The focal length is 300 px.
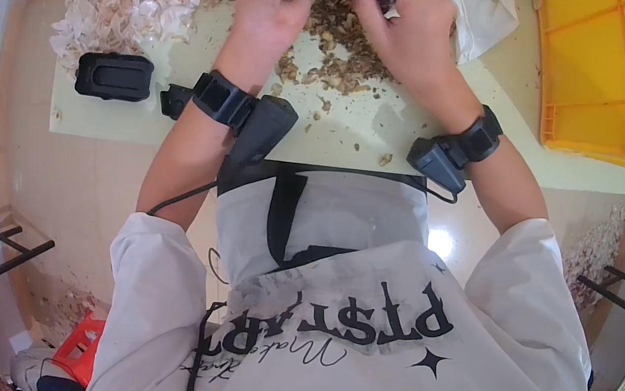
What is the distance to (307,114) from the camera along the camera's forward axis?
30.5 cm

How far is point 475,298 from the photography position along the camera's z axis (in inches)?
11.06

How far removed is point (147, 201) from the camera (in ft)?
0.923

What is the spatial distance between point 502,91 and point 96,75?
50.1 cm

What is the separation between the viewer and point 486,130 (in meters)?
0.242

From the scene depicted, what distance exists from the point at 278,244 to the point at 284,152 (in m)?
0.155

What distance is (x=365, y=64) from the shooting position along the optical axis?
0.954 feet

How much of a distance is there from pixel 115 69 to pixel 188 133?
0.148 metres

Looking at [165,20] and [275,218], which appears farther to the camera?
[275,218]

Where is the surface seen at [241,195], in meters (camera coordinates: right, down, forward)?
(-0.116, 0.001, 0.486)

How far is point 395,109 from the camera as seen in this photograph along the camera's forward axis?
0.996ft

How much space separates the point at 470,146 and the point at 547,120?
16.2 centimetres

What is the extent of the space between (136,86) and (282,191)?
0.852ft

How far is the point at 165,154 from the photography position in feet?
0.882

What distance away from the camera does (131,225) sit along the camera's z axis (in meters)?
0.273

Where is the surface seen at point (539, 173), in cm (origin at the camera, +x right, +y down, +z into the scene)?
(30.1, -1.7, 31.8)

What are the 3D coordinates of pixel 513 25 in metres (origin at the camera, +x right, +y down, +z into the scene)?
(0.245, -0.192, 0.260)

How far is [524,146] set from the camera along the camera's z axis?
31.0 centimetres

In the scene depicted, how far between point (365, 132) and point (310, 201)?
0.592 feet
